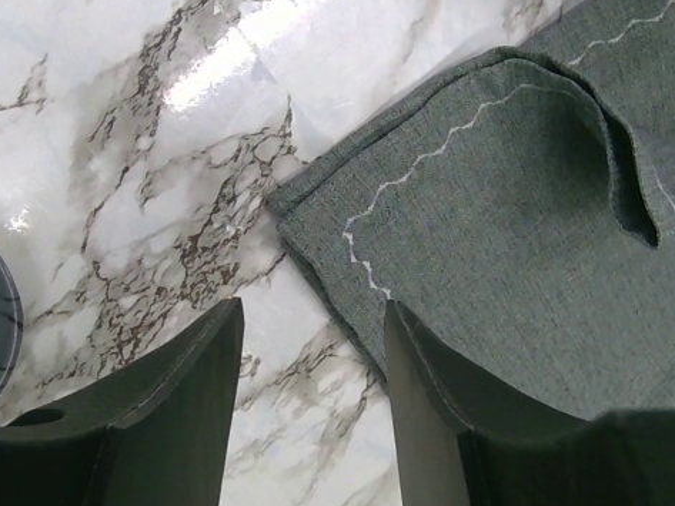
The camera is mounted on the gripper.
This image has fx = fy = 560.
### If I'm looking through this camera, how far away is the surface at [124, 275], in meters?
approx. 0.212 meters

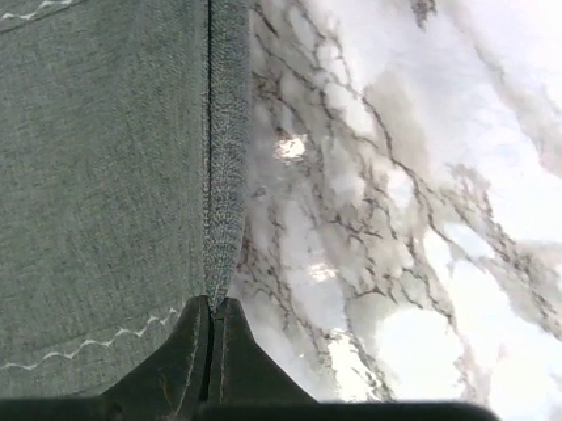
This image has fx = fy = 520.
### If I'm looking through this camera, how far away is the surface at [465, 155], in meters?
approx. 0.272 meters

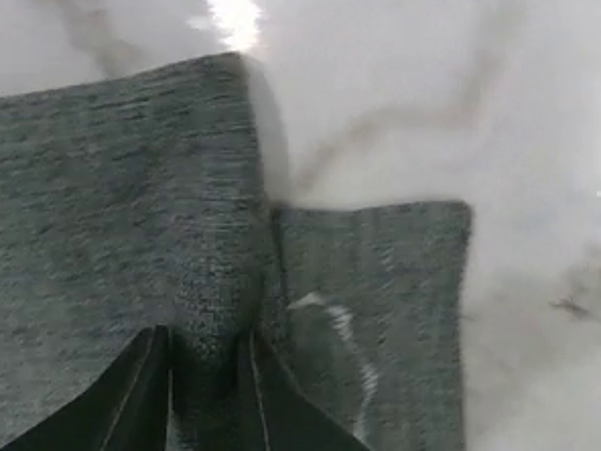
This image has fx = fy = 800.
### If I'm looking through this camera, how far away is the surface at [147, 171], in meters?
approx. 0.152 meters

